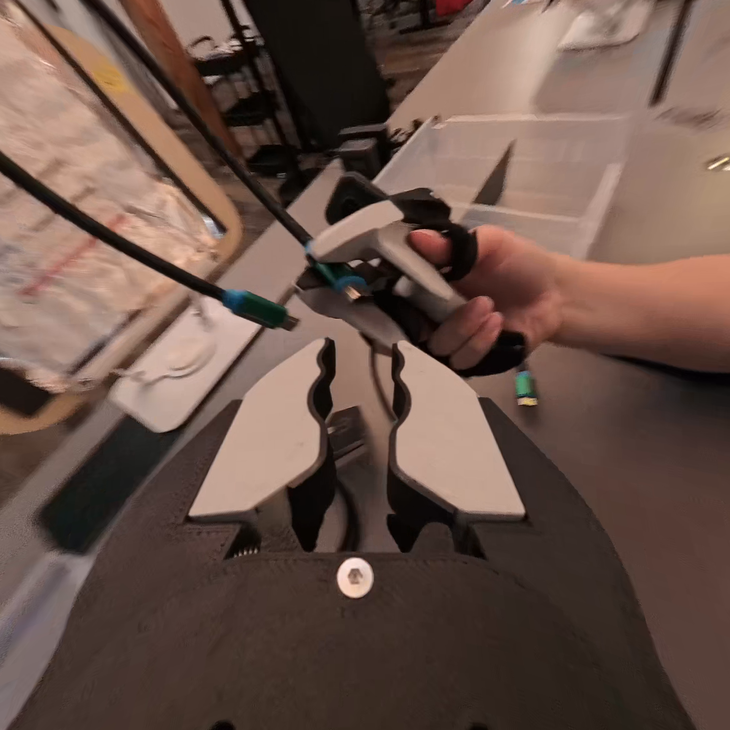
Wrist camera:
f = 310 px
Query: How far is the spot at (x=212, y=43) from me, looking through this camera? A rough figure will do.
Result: Along the camera's viewing axis, the spot at (x=212, y=43) is 188 centimetres out.
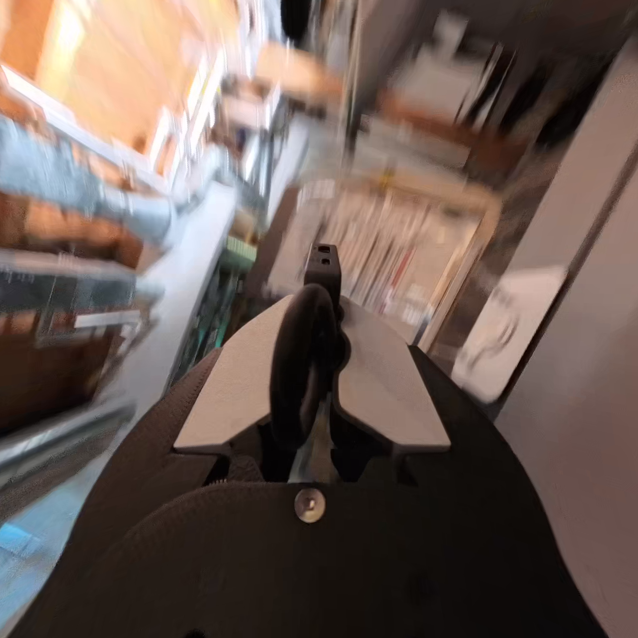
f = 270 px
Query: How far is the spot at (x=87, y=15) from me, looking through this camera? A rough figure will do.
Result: Along the camera's viewing axis, the spot at (x=87, y=15) is 191 centimetres out.
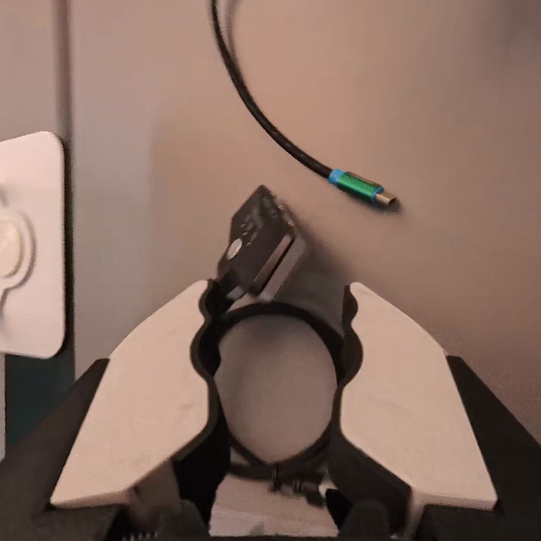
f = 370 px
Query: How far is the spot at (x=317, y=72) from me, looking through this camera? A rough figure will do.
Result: Along the camera's viewing axis, the spot at (x=317, y=72) is 26 centimetres out.
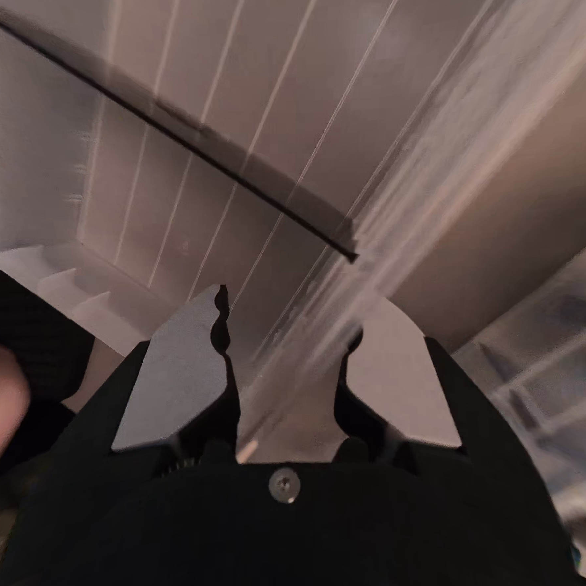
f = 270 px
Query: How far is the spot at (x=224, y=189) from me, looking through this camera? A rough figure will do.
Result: Along the camera's viewing axis, the spot at (x=224, y=189) is 17 centimetres out.
